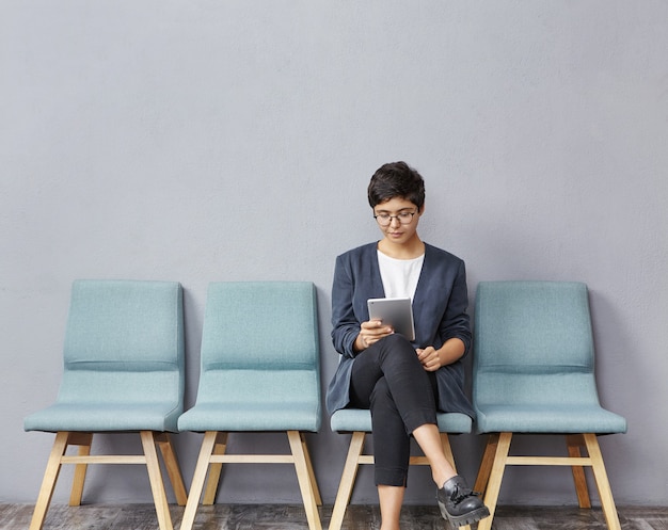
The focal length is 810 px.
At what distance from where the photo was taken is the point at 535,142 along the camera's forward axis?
3156mm

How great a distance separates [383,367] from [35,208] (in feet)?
5.32

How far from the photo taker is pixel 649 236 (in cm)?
314

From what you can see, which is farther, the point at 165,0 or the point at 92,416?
the point at 165,0

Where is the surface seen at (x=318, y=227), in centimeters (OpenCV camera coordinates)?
(-6, -15, 318)

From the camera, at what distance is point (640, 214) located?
3146 millimetres

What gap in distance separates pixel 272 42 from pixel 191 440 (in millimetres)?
1605

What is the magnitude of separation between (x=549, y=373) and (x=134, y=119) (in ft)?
6.20

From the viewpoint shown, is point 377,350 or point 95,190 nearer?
point 377,350

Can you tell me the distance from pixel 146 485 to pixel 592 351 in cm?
180

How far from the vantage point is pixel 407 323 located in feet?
8.55

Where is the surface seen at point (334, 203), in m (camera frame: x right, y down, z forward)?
(0.00, -0.24, 3.18)

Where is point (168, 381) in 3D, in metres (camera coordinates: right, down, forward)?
(-0.63, 0.44, 3.09)

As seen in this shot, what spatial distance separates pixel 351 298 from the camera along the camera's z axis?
2.85 meters

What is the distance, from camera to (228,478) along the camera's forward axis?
3168 millimetres

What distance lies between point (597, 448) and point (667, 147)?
4.03ft

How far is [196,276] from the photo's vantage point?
3.20m

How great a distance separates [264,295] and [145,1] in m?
1.27

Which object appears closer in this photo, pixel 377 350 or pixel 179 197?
pixel 377 350

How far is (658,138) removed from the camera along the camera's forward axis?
3.15 metres

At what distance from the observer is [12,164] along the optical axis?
322 centimetres
